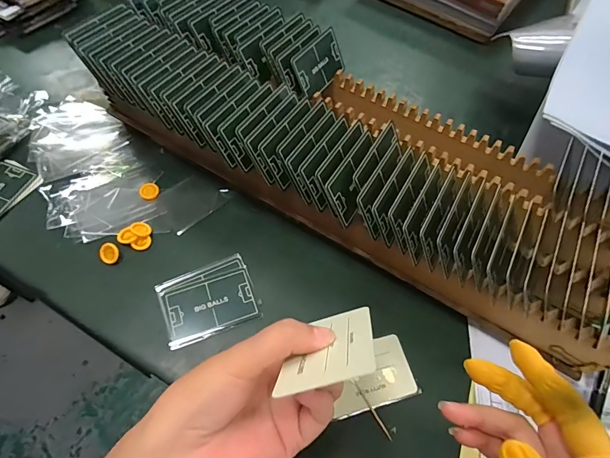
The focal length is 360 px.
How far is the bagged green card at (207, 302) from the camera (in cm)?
35.0
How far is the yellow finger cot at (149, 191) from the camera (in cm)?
40.7
